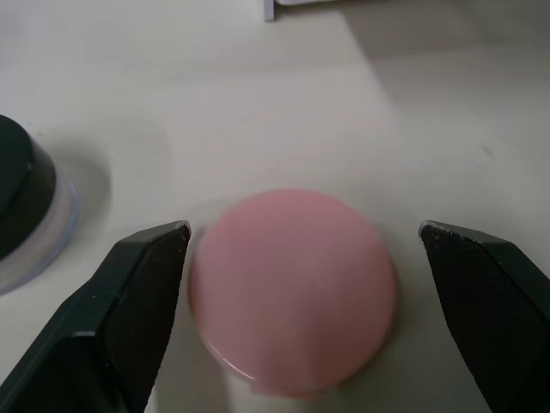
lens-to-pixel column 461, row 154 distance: 13.2 centimeters
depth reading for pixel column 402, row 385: 8.2 centimeters
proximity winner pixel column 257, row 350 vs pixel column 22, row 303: pixel column 257, row 350
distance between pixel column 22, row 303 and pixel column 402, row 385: 11.0 centimeters
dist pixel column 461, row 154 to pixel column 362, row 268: 7.5 centimeters
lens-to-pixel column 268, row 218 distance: 9.5 centimeters
